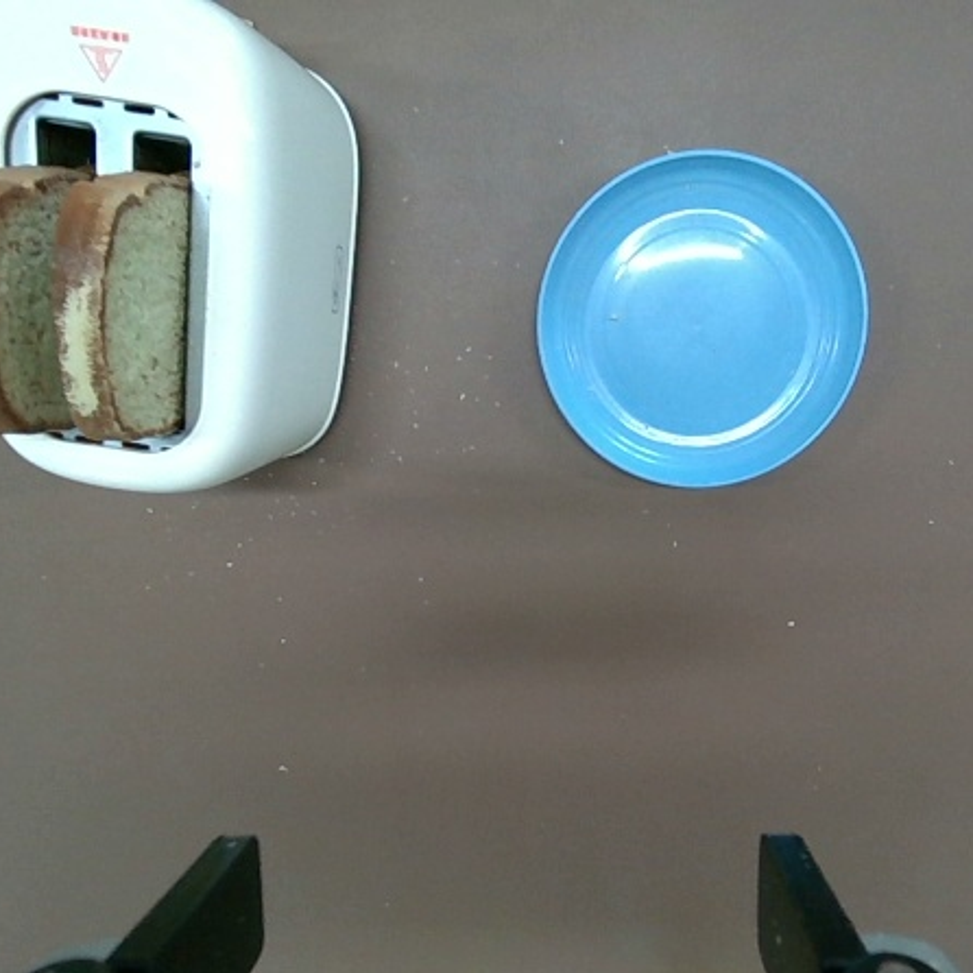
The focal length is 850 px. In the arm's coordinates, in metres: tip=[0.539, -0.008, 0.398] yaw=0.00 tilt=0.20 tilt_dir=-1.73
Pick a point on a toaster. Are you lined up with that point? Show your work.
Toaster: pixel (265, 197)
Spot straight below the gripper: (568, 451)
Gap right in the image ≈ -0.128 m
Gap up in the image ≈ 0.147 m
Image right, in the arm's axes = (cos(yaw), sin(yaw)) = (cos(0.00), sin(0.00)) = (1.000, 0.000)
Image up, in the arm's axes = (-sin(yaw), cos(yaw)) = (0.000, 1.000)
Move = gap right * image right + gap up * image up = -0.128 * (1.000, 0.000) + 0.147 * (0.000, 1.000) = (-0.128, 0.147) m
Goal = tip + move = (0.539, -0.008) + (-0.128, 0.147) = (0.411, 0.139) m
Distance to move = sqrt((-0.128)^2 + 0.147^2) = 0.195 m
Lined up (within 0.02 m)? 0.195 >= 0.02, so no
